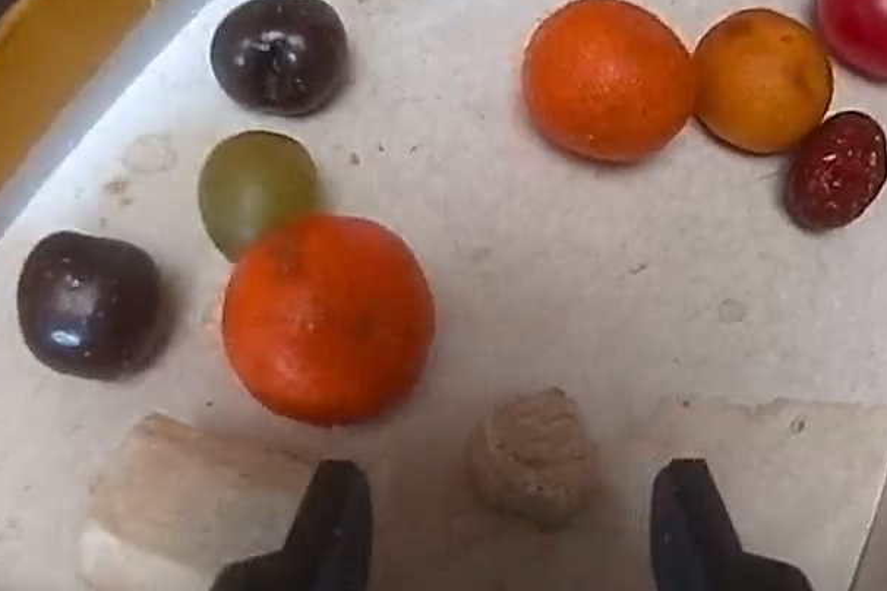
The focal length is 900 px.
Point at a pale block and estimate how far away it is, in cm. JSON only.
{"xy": [185, 520], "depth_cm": 11.7}
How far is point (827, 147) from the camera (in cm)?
18.1
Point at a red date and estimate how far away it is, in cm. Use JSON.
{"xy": [836, 171], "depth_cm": 17.9}
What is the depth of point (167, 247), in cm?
16.7
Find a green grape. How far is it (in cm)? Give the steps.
Location: (258, 186)
Edge pixels: (200, 218), (308, 152)
Size in the image = sqrt((308 - 200)^2 + (218 - 152)^2) = 127 px
Actual size: about 2.3 cm
Depth = focal length * actual size / size in the image = 900 * 2.3 / 127 = 16.3 cm
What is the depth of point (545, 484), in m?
0.147
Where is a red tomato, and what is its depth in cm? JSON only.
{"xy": [876, 18], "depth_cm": 19.7}
